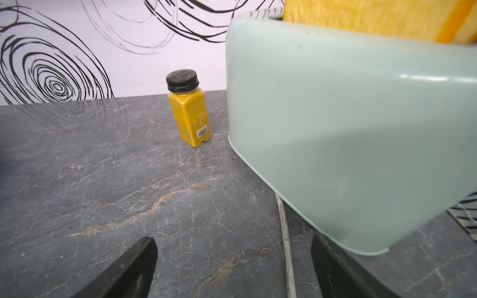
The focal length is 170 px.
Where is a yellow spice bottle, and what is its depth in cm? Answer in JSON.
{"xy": [188, 113], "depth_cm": 24.2}
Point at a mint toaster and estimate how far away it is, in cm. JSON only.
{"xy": [348, 129], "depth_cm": 10.4}
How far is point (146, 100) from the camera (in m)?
0.41
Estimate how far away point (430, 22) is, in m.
0.09
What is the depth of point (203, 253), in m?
0.17
